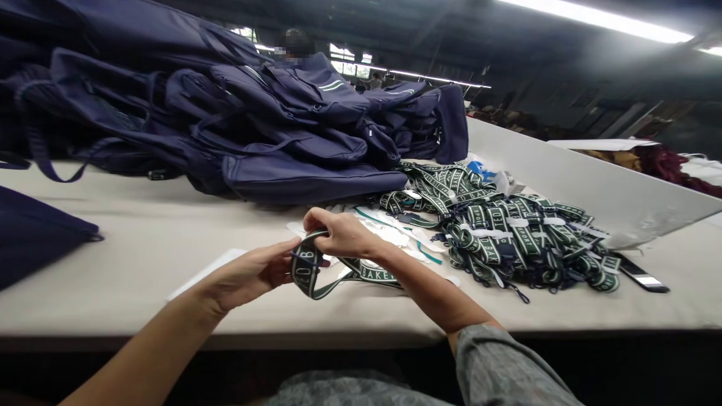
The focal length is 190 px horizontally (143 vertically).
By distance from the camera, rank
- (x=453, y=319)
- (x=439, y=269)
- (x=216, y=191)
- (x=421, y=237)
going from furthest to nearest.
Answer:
(x=216, y=191)
(x=421, y=237)
(x=439, y=269)
(x=453, y=319)

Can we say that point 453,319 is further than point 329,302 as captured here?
No

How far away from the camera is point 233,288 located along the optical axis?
22.7 centimetres

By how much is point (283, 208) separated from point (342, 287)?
377 millimetres

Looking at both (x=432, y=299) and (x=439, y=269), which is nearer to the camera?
(x=432, y=299)

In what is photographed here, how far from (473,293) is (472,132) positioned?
4.371 ft

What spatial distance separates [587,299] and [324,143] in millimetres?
960

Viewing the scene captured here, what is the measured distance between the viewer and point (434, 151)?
114.5 cm

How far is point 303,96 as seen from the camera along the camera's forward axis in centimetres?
63.6

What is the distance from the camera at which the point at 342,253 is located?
261 mm

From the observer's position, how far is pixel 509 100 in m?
6.536

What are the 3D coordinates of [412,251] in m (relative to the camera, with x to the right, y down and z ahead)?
(0.146, 0.183, 0.528)

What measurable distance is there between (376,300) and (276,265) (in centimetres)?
25.0

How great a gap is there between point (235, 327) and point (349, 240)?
337mm

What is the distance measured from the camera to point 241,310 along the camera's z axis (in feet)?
1.313

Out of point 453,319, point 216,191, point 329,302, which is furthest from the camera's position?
point 216,191

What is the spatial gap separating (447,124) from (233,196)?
1.105 m

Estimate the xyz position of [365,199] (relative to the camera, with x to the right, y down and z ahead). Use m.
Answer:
(0.019, -0.017, 0.700)

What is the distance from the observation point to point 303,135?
647mm

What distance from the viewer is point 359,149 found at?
722mm

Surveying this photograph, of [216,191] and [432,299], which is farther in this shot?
[216,191]

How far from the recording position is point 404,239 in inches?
21.88

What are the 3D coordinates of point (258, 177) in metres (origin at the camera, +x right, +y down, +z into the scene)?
(-0.241, -0.081, 0.479)
